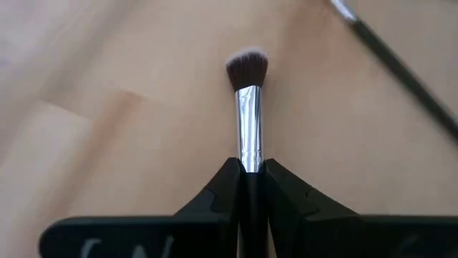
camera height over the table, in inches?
4.6in
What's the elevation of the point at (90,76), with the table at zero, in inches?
0.0in
